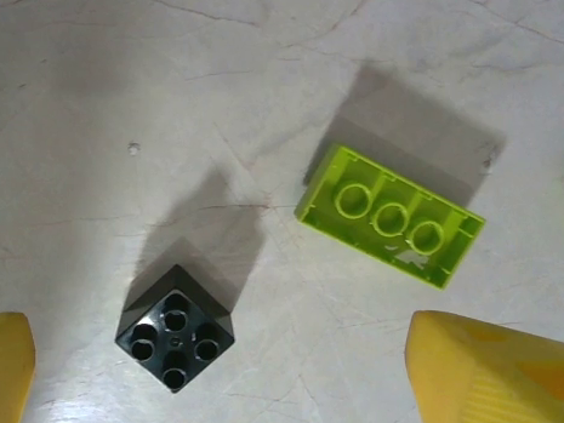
In camera coordinates, the lime-green studded brick @ (358, 203) has a depth of 17 centimeters.
Along its longest axis, the lime-green studded brick @ (358, 203) measures 6 centimeters.
Measured across, the lime-green studded brick @ (358, 203) comes to 3 centimeters.
